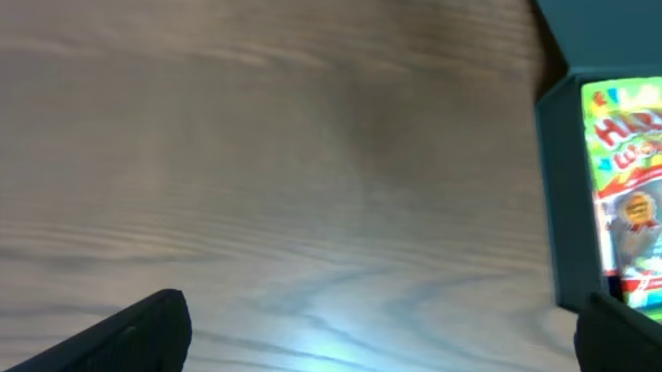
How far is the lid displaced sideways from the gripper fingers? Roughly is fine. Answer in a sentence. That's 232 mm to the right.
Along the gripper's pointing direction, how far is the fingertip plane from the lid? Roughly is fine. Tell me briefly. 312 mm in the pointing direction.
